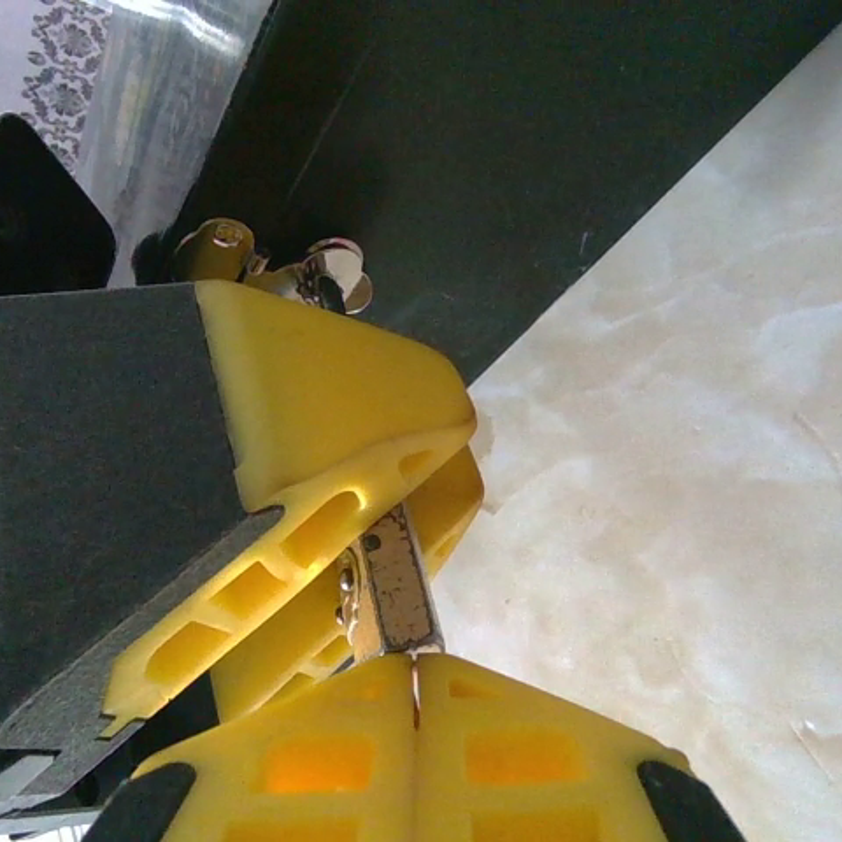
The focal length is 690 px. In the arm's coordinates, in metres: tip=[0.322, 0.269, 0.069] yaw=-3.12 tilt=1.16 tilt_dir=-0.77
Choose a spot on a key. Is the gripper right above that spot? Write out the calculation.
Key: at (416, 697)
Going straight down, the gripper lands at: (417, 681)
Error right in the image ≈ 0.015 m
Error up in the image ≈ 0.000 m
Image right, in the arm's axes = (cos(yaw), sin(yaw)) = (cos(-3.12), sin(-3.12)) = (-1.000, -0.022)
Image up, in the arm's axes = (-sin(yaw), cos(yaw)) = (0.022, -1.000)
Move = error right × image right + error up × image up = 0.015 × (-1.000, -0.022) + 0.000 × (0.022, -1.000) = (-0.015, 0.000) m
New position = tip + move = (0.322, 0.269) + (-0.015, 0.000) = (0.307, 0.269) m
Distance to move = √((-0.015)² + 0.000²) = 0.015 m
Lined up (within 0.02 m)? 0.015 < 0.02, so yes
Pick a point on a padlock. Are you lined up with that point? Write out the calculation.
Padlock: at (404, 597)
Going straight down, the gripper lands at: (417, 681)
Error right in the image ≈ 0.004 m
Error up in the image ≈ 0.011 m
Image right, in the arm's axes = (cos(yaw), sin(yaw)) = (cos(-3.12), sin(-3.12)) = (-1.000, -0.022)
Image up, in the arm's axes = (-sin(yaw), cos(yaw)) = (0.022, -1.000)
Move = error right × image right + error up × image up = 0.004 × (-1.000, -0.022) + 0.011 × (0.022, -1.000) = (-0.004, -0.011) m
New position = tip + move = (0.322, 0.269) + (-0.004, -0.011) = (0.318, 0.258) m
Distance to move = √((-0.004)² + (-0.011)²) = 0.012 m
Lined up (within 0.02 m)? 0.012 < 0.02, so yes
